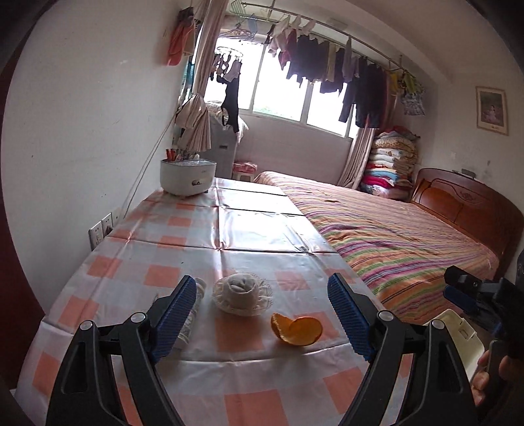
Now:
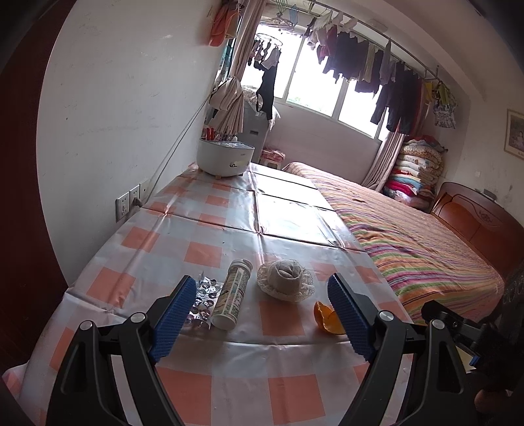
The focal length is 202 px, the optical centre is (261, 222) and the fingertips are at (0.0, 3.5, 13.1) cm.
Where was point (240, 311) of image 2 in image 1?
[194, 330]
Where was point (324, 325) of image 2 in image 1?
[283, 338]
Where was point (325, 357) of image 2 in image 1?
[288, 370]
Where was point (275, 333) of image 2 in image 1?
[232, 349]
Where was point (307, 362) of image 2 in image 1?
[267, 377]
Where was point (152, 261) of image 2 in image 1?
[114, 286]
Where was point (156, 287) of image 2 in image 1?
[118, 311]
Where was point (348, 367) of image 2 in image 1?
[316, 379]
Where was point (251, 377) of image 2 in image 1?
[207, 394]
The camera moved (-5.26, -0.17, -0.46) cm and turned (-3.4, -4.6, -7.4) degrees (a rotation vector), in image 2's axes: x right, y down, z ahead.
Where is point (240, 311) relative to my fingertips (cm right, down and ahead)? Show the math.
Same point in image 1: (194, 330)
Lens distortion: too large to triangulate
Depth by eye ~ 23.3 cm
Right of the camera ~ -2.6 cm
Down from the camera ~ 11.1 cm
From the fingertips = (right, down, depth) - fingertips = (-2.6, 11.1, 23.3) - (0.0, 3.5, 13.1) = (-2.6, 7.6, 10.2) cm
Between the fingers? no
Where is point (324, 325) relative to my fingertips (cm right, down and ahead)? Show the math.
Same point in image 1: (283, 338)
Lens distortion: too large to triangulate
Depth by eye ~ 22.1 cm
Right of the camera ~ 7.9 cm
Down from the camera ~ 13.0 cm
From the fingertips = (right, down, depth) - fingertips = (7.9, 13.0, 22.1) - (0.0, 3.5, 13.1) = (7.9, 9.5, 9.0) cm
Between the fingers? no
